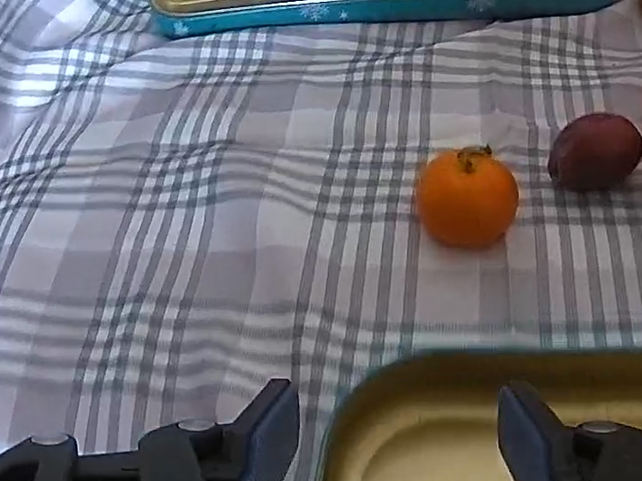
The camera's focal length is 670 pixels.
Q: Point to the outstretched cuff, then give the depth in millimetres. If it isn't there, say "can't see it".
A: can't see it
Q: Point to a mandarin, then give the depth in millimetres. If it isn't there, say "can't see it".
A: <466, 199>, 269 millimeters
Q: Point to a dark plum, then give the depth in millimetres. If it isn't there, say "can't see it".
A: <593, 152>, 286 millimeters
